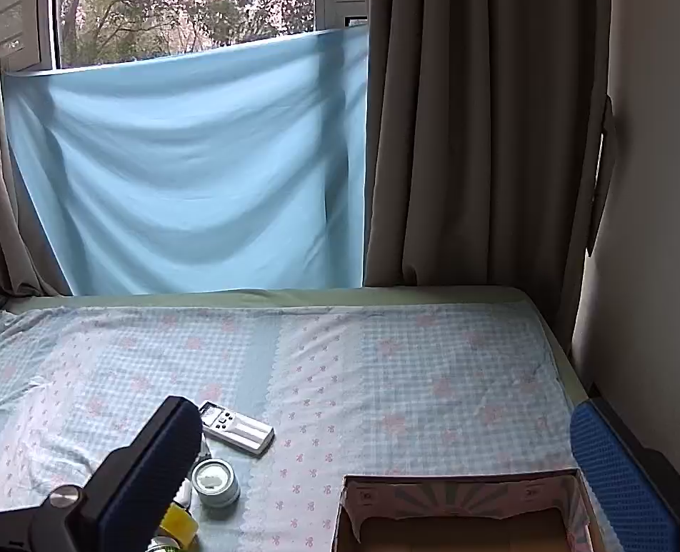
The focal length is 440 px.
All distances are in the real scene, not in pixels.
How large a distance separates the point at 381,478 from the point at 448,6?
87.8 centimetres

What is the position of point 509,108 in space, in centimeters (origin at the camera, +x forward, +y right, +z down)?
(87.9, 37.4, -38.0)

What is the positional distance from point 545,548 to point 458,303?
1.990 ft

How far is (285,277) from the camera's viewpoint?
4.434 feet

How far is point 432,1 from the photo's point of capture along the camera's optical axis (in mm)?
758

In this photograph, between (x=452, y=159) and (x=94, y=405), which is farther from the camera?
(x=452, y=159)

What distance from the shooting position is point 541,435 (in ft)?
2.10

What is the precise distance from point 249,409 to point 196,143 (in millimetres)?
767

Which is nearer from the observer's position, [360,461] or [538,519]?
[538,519]

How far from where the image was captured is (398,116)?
90.3 cm

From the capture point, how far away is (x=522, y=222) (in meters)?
1.03

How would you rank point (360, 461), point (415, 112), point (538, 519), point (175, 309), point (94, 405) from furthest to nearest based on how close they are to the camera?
point (175, 309)
point (415, 112)
point (94, 405)
point (360, 461)
point (538, 519)

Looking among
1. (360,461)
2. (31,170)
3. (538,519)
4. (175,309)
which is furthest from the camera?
(31,170)

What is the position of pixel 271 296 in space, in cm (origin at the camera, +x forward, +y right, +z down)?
(106.9, -16.8, 5.1)

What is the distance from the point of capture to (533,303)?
99.4 centimetres

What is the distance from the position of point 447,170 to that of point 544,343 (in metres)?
0.45

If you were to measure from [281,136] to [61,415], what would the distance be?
88.4 centimetres

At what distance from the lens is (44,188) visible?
1.22 meters

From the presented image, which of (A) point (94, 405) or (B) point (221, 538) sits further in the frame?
(A) point (94, 405)

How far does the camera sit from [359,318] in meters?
0.97

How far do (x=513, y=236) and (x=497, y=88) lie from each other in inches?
14.98

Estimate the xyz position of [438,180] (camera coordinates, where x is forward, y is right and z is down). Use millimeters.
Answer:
(969, 223, -220)

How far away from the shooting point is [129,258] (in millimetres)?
1347
